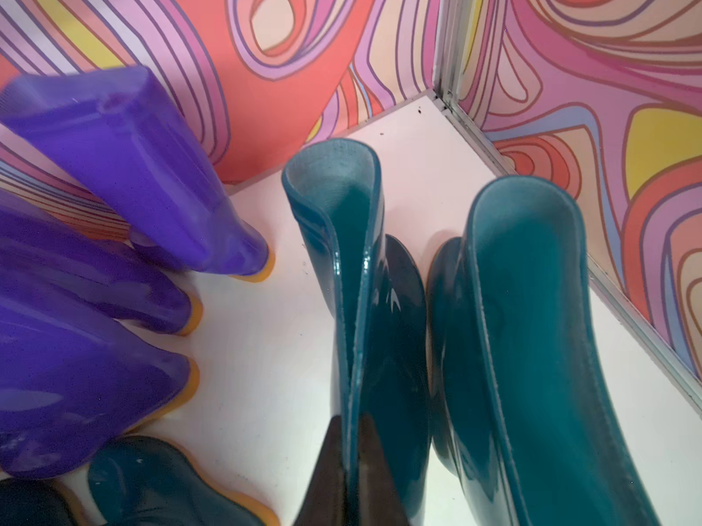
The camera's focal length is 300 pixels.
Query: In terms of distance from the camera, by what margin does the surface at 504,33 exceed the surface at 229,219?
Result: Just about 6.2 centimeters.
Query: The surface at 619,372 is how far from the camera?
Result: 32.9 centimeters.
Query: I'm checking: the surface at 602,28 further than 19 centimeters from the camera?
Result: Yes.
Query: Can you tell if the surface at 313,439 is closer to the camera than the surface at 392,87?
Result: Yes.
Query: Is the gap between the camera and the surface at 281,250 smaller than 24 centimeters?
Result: No.
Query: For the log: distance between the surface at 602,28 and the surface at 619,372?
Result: Around 33.8 centimeters.
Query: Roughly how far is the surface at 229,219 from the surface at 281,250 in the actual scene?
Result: About 12.8 centimeters apart.
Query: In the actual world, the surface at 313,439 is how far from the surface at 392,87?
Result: That's roughly 53.4 centimeters.
